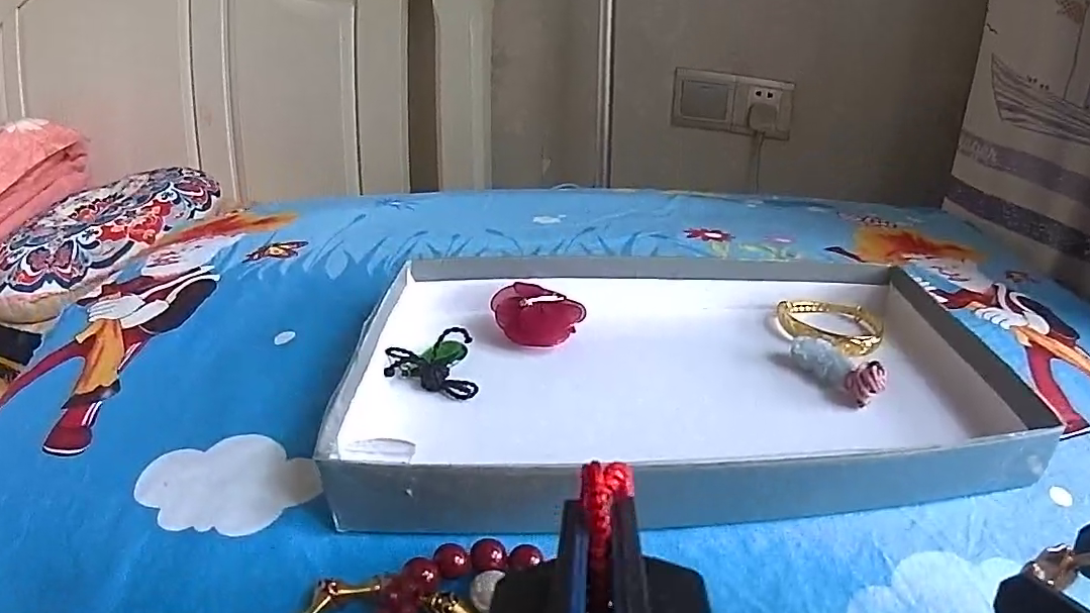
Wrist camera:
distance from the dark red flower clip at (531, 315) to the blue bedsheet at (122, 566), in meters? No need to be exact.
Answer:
It comes to 0.22 meters.
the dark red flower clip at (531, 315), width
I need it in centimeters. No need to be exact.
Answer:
roughly 4 centimeters
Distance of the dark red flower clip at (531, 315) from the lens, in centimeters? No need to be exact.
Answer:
It's roughly 30 centimeters from the lens.
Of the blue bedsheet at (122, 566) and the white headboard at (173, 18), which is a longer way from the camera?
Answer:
My answer is the white headboard.
